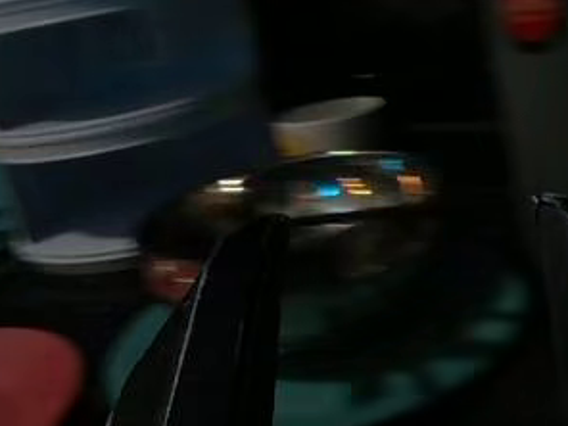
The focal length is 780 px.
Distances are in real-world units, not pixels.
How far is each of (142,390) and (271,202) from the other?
1.302ft

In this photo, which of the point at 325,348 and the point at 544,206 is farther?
the point at 325,348

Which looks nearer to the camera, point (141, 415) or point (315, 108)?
point (141, 415)

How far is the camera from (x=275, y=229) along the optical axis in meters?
0.103

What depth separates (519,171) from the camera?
41.4 cm

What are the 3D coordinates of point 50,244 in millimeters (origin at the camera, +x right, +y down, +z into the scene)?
(-177, 22, 621)

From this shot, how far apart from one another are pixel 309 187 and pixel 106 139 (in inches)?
8.09

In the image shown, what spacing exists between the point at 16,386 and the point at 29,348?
0.043 meters

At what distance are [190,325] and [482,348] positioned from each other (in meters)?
0.318

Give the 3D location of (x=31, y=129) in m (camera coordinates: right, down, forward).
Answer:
(-0.193, -0.066, 0.612)

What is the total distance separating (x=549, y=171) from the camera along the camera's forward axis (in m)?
0.399

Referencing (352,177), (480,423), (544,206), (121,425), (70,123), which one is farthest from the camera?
(70,123)

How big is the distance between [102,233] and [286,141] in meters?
0.160

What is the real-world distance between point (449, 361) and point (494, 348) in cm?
2.7

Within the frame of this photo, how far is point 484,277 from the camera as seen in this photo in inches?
17.35

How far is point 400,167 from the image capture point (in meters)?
0.462

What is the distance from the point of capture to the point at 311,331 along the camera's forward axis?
38.9 centimetres

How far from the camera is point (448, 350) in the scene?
0.381 metres

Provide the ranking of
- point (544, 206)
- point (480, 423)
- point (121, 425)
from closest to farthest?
1. point (121, 425)
2. point (544, 206)
3. point (480, 423)

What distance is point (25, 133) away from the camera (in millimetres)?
609

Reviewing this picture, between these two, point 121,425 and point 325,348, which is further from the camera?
point 325,348

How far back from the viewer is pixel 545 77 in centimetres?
38.3

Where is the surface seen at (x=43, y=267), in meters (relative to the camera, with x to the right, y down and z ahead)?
(-0.183, 0.040, 0.622)
